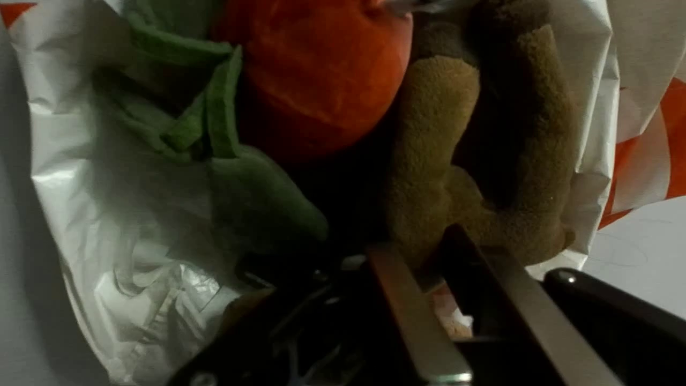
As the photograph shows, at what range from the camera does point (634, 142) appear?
179mm

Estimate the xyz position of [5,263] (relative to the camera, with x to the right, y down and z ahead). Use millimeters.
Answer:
(-246, 49, 285)

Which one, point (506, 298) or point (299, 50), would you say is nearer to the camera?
point (506, 298)

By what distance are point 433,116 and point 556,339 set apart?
0.242 feet

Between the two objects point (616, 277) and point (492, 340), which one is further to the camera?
point (616, 277)

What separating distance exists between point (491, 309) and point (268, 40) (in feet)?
0.357

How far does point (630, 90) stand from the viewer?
162 mm

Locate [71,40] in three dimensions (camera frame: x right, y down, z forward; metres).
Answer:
(-0.122, -0.069, 0.176)

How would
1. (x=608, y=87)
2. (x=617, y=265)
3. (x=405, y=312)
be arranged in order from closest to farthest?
1. (x=405, y=312)
2. (x=608, y=87)
3. (x=617, y=265)

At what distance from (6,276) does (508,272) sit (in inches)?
13.66

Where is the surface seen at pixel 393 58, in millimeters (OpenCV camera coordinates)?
(15, -43, 122)

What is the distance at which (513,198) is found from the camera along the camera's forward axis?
0.144m

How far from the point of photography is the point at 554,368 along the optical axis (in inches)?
2.96

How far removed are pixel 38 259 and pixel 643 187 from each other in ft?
1.237

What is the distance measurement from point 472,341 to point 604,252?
8.26 inches

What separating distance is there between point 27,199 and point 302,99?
0.781 ft

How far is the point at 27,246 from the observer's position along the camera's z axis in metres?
0.277

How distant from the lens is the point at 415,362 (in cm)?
7.5

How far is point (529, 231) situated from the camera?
0.143 m

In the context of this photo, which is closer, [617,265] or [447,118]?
[447,118]

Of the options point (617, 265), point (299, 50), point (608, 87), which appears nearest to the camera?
point (299, 50)

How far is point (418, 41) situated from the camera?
0.132 metres

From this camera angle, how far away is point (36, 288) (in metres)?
0.294
